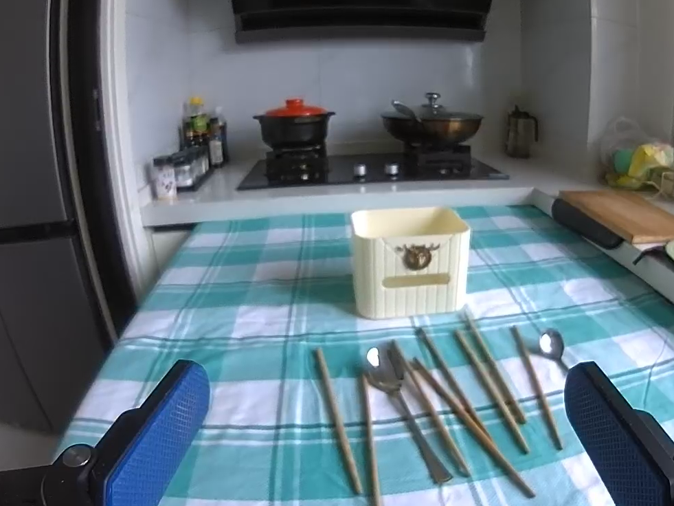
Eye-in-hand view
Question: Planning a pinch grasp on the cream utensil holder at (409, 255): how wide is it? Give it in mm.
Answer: 160 millimetres

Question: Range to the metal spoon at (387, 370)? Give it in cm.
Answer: 47.3 centimetres

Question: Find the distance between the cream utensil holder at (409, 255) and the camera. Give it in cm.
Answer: 57.1 centimetres

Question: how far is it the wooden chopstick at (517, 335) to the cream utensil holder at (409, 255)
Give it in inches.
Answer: 7.3 inches

